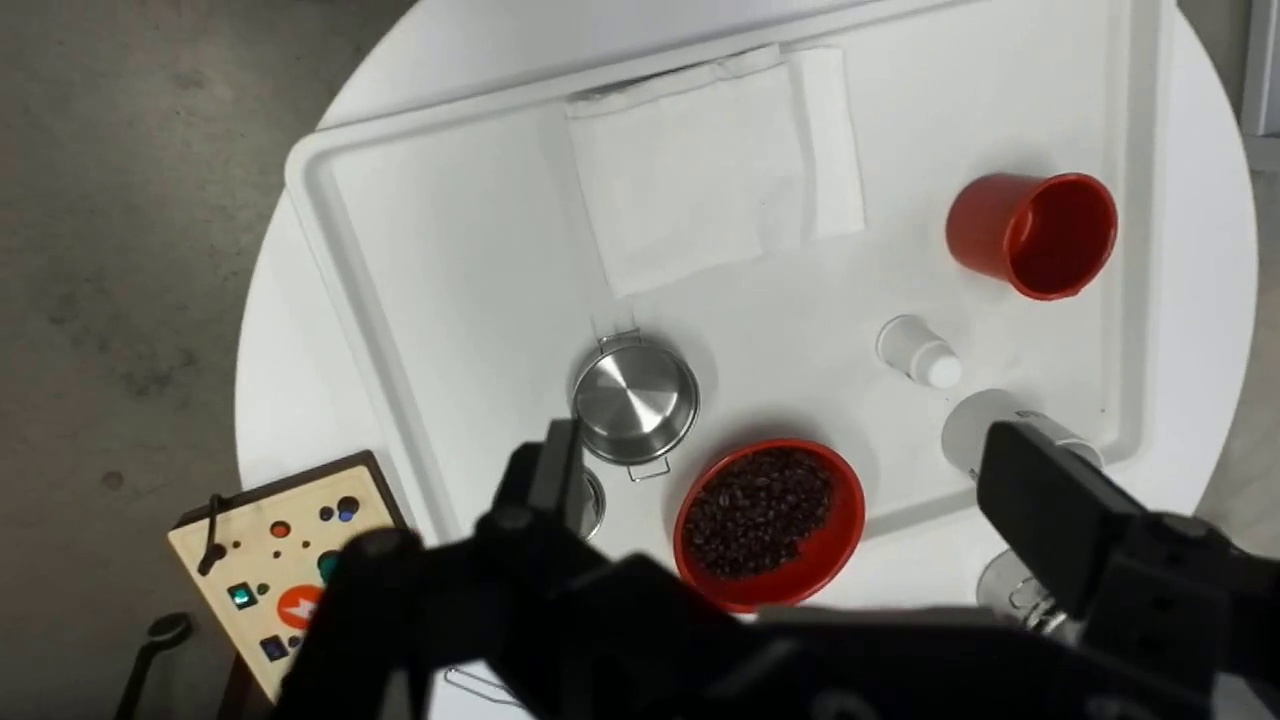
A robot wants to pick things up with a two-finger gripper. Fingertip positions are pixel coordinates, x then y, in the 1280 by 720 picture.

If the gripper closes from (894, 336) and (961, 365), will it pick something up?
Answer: Yes

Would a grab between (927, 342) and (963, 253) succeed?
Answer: No

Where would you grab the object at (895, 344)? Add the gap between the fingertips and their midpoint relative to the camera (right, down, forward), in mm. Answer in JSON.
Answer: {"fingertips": [[908, 399], [940, 313]], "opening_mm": 72, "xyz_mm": [220, -3, 572]}

